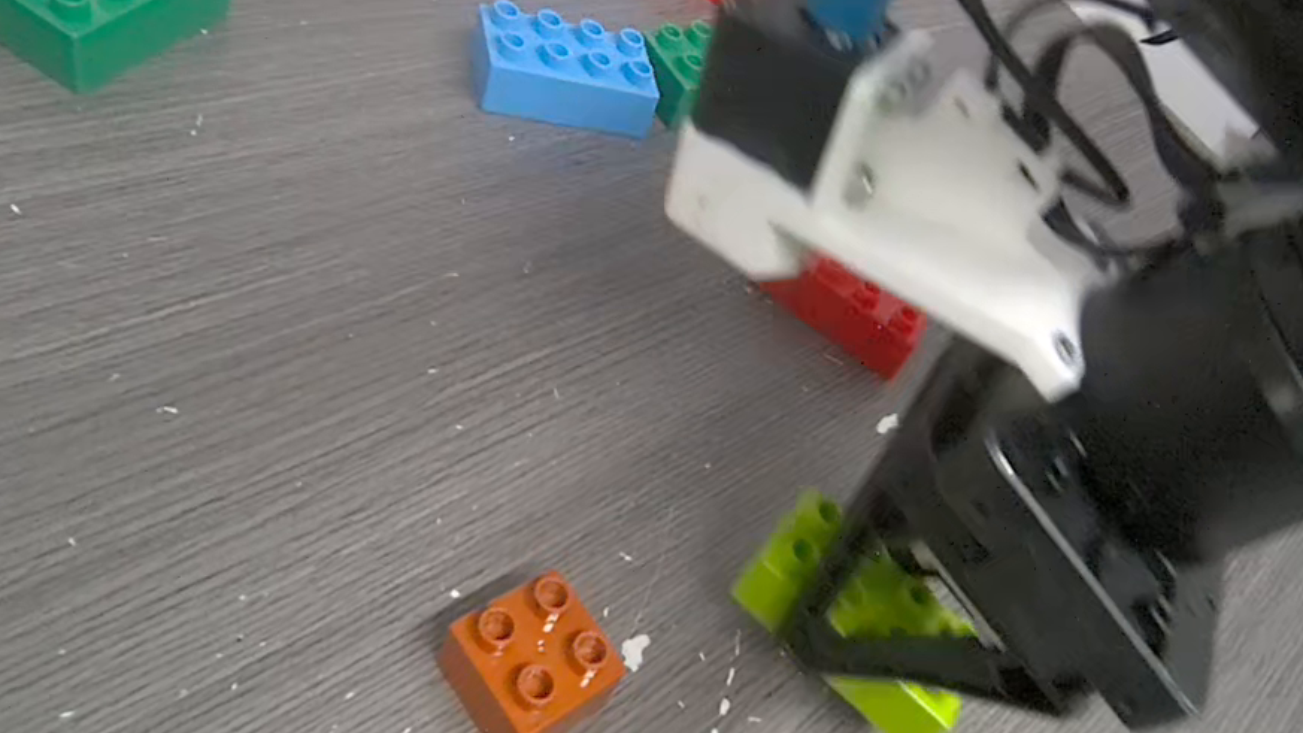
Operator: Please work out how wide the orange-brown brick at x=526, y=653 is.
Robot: 3.6 centimetres
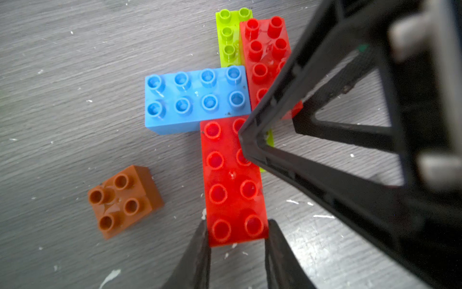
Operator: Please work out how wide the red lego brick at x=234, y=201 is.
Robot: 3.0 centimetres
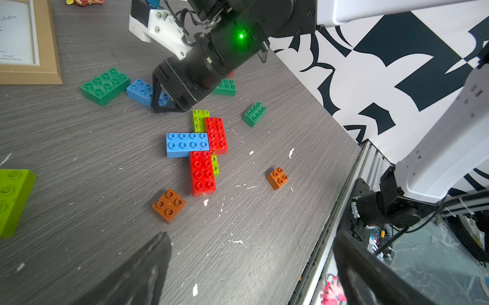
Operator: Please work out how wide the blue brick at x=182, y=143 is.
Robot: 3.6 centimetres
